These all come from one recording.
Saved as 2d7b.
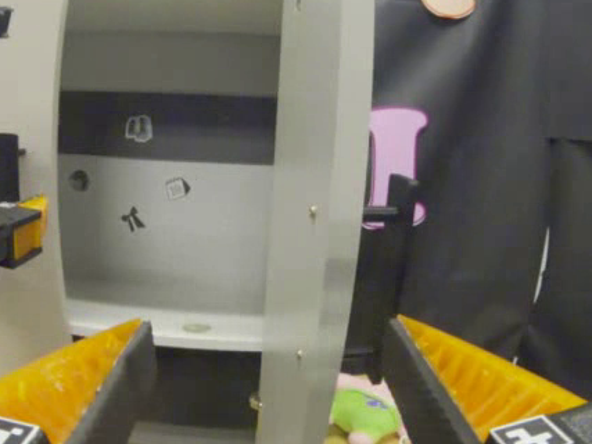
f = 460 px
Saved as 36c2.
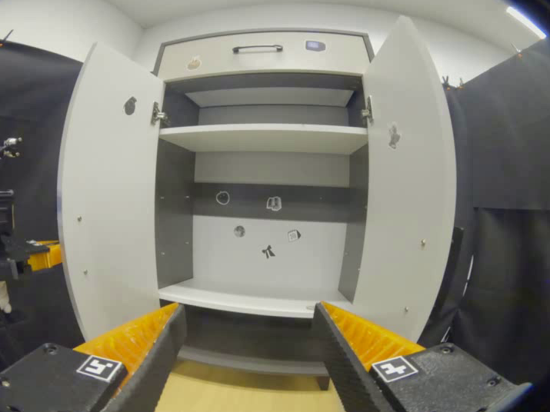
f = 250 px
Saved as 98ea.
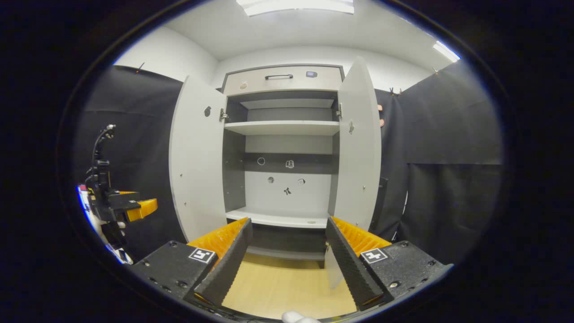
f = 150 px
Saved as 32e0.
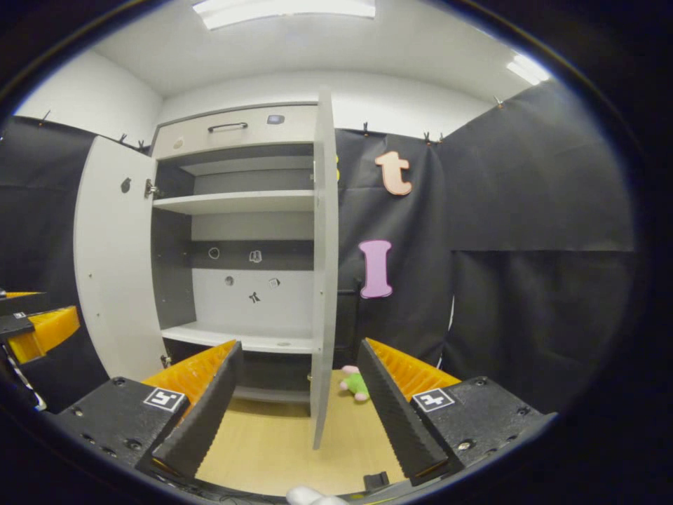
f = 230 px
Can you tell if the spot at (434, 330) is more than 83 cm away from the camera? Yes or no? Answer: Yes.
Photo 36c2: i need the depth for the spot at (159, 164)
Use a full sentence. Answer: The depth of the spot at (159, 164) is 56.3 cm.
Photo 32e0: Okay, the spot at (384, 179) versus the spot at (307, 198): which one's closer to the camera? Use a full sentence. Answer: When the spot at (384, 179) and the spot at (307, 198) are compared by distance to the camera, the closer is the spot at (307, 198).
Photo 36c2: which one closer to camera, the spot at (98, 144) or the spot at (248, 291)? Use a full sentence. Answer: Of the spot at (98, 144) and the spot at (248, 291), the lower depth value goes to the spot at (98, 144).
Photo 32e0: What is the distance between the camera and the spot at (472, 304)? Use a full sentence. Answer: The spot at (472, 304) is at a depth of 101.2 cm.
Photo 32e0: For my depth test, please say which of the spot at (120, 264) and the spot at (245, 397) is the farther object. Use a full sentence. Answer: Between the spot at (120, 264) and the spot at (245, 397), the object deeper in the scene is the spot at (245, 397).
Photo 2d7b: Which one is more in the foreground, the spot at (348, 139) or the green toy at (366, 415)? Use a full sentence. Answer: Looking at the spot at (348, 139) and the green toy at (366, 415), what sits nearer the lens is the spot at (348, 139).
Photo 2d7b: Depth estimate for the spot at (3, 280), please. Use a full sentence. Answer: Along the camera's viewing axis, the spot at (3, 280) is 44.3 cm out.
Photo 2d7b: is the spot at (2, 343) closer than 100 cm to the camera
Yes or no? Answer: Yes.
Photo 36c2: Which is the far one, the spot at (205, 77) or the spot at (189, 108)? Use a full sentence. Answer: Of the spot at (205, 77) and the spot at (189, 108), the more remote from the camera is the spot at (189, 108).
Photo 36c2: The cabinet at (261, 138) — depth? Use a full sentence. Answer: Looking through the camera, the cabinet at (261, 138) is about 58.4 cm away.
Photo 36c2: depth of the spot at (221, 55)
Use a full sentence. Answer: The spot at (221, 55) is at a depth of 49.0 cm.
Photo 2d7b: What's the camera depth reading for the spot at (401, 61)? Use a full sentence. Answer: The spot at (401, 61) appears at a camera distance of 100.2 cm.
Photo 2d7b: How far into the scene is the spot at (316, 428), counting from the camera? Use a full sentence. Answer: From the lens, the spot at (316, 428) is about 24.6 cm away.
